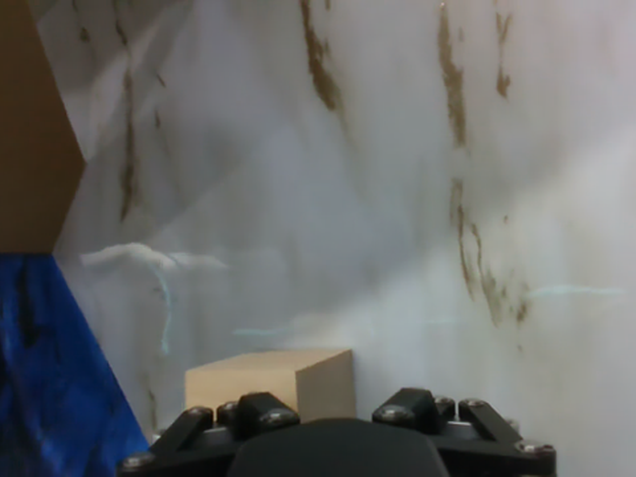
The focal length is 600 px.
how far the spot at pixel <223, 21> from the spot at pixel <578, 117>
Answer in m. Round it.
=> 0.21 m
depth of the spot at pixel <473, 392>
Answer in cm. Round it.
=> 28 cm
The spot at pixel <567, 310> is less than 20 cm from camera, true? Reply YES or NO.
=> NO
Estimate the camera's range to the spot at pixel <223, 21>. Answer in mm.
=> 358 mm
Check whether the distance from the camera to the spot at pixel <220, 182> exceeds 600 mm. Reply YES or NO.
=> NO
